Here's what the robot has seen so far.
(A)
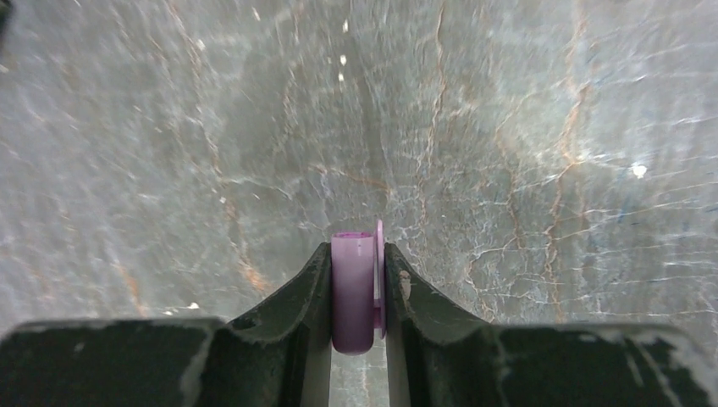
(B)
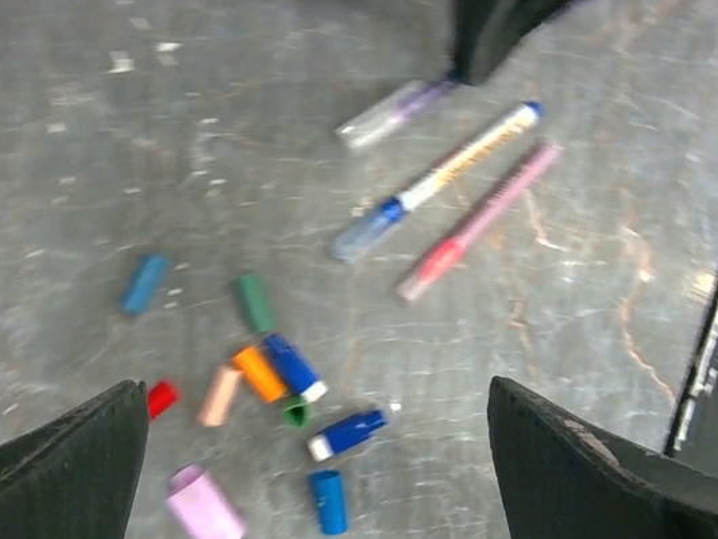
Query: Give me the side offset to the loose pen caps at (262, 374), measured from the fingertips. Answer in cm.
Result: Left: 2.9 cm.
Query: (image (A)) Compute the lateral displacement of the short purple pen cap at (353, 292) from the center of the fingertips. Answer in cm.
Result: Left: 0.2 cm.
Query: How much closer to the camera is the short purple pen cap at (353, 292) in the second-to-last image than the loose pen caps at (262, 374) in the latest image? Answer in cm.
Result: 17.9 cm.
